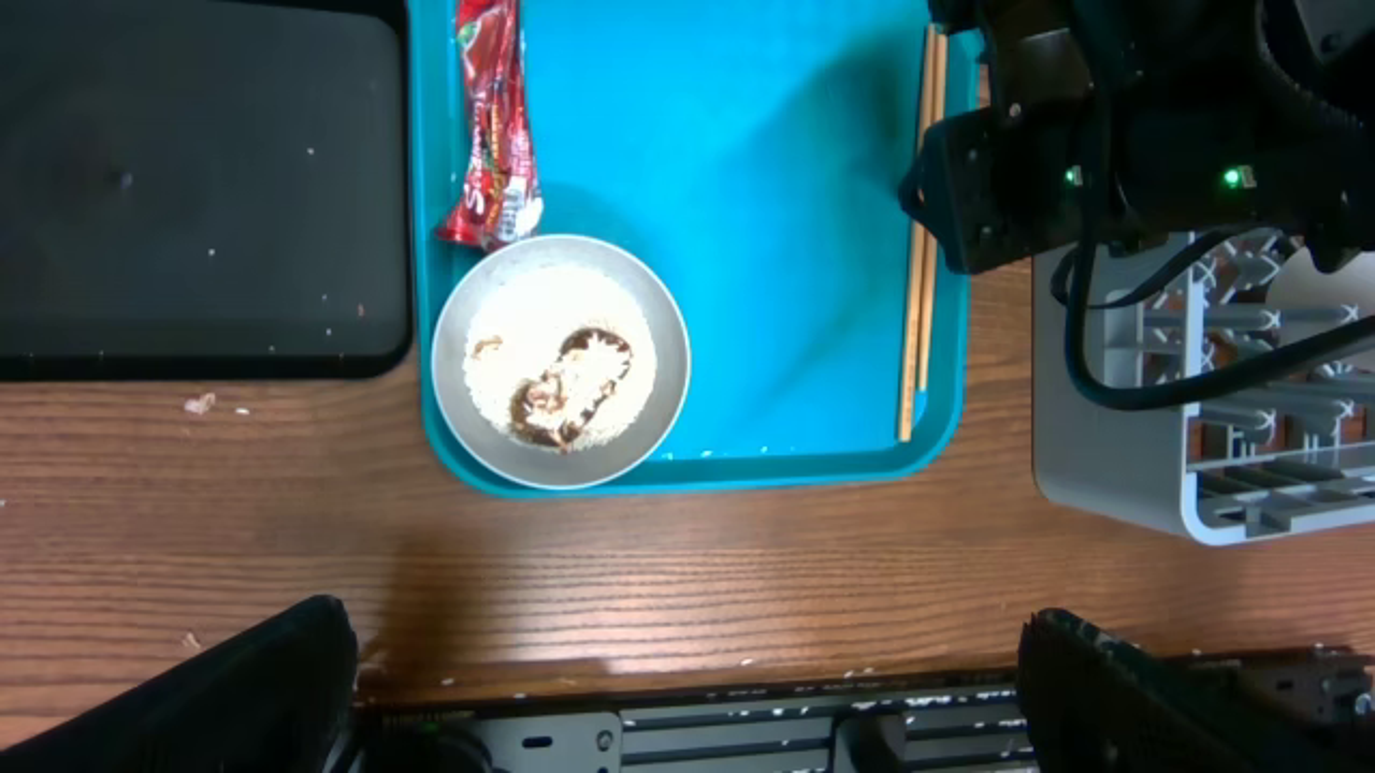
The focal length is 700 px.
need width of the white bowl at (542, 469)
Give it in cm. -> 12.2 cm
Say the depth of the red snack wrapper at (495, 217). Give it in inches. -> 13.2 in
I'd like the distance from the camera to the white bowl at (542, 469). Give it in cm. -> 35.1 cm
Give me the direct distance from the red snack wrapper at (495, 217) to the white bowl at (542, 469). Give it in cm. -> 12.5 cm
